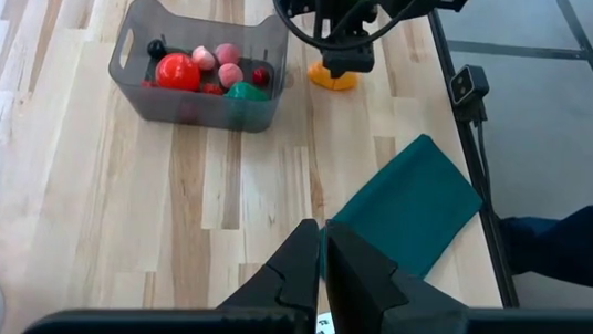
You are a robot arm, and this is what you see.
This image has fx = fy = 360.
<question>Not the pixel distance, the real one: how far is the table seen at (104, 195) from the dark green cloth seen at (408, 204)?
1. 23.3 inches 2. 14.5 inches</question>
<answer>2</answer>
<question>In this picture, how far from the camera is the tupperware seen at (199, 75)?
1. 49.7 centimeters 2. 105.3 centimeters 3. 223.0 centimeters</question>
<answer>1</answer>
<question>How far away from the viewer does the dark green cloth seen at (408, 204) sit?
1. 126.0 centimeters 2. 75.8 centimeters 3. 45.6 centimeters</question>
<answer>3</answer>
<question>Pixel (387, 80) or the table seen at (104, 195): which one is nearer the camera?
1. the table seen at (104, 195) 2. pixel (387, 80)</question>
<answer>1</answer>
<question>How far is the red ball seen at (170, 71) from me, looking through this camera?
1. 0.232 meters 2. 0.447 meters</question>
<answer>2</answer>
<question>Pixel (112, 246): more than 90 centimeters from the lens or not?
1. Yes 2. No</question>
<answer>2</answer>
